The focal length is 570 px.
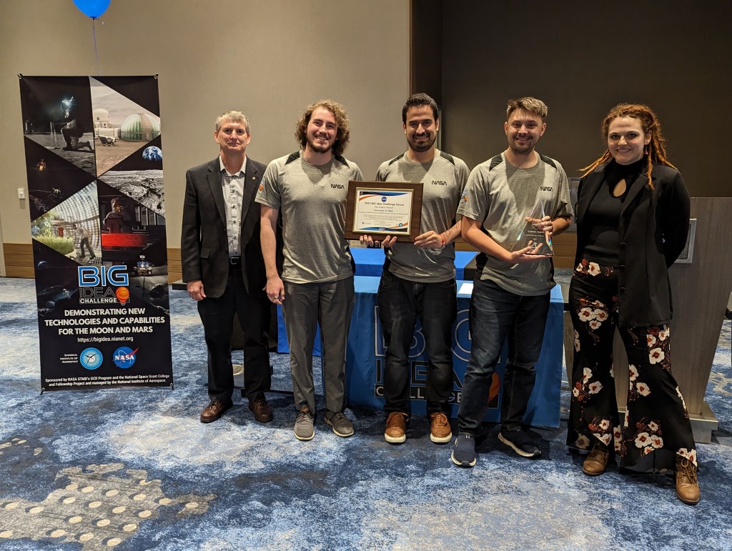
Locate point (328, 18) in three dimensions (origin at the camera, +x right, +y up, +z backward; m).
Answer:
(-0.38, 2.61, -5.82)

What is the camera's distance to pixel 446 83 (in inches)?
305

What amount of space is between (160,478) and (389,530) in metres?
1.06

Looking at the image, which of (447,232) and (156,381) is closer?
(447,232)

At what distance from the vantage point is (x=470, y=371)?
2.69m

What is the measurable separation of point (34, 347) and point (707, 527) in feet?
14.8

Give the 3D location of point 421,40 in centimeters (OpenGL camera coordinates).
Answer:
(59, 250, -608)

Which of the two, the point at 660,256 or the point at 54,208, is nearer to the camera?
the point at 660,256

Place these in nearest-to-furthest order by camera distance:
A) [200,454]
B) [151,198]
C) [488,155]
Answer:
1. [200,454]
2. [151,198]
3. [488,155]

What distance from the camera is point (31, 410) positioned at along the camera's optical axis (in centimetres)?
325

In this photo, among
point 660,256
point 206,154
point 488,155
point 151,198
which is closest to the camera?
point 660,256

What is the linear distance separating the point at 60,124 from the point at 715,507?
3736 millimetres

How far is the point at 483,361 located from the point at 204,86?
5.00 metres

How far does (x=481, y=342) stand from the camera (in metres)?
2.63

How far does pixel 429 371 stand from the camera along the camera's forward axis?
290 centimetres

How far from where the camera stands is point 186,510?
227 centimetres

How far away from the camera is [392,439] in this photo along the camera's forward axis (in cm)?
282

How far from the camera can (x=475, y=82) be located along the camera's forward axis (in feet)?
25.0

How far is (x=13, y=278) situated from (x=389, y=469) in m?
6.65

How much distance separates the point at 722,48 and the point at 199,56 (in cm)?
621

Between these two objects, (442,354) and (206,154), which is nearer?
(442,354)

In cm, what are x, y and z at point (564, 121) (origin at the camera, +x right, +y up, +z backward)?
(258, 201, -743)

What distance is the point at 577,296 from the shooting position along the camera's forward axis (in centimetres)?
248
